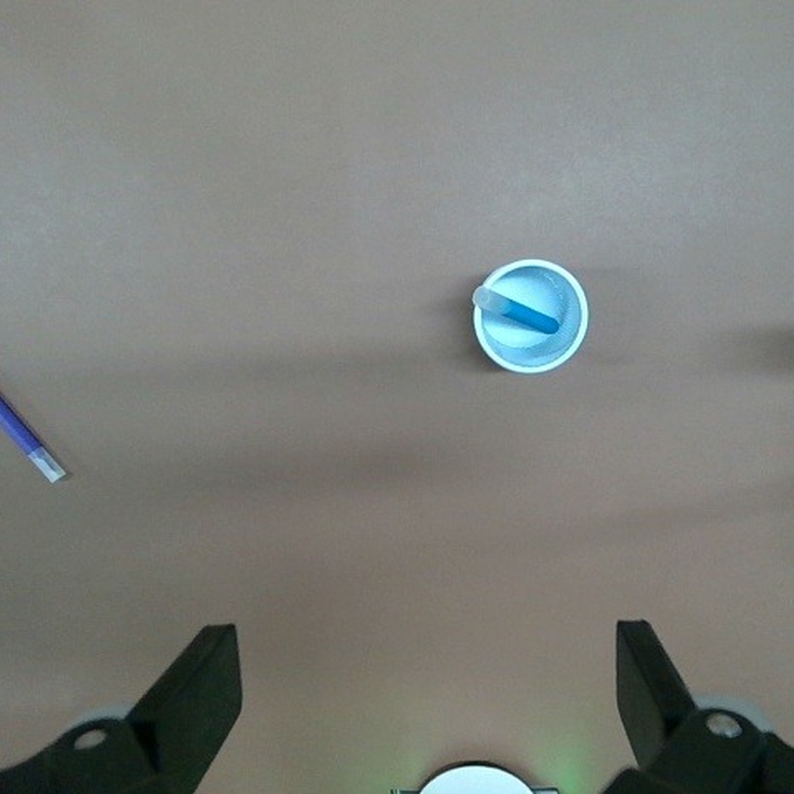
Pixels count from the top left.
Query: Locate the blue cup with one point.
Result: (576, 331)
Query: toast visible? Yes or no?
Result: No.
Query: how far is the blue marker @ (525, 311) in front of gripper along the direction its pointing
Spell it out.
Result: Thirty-nine centimetres.
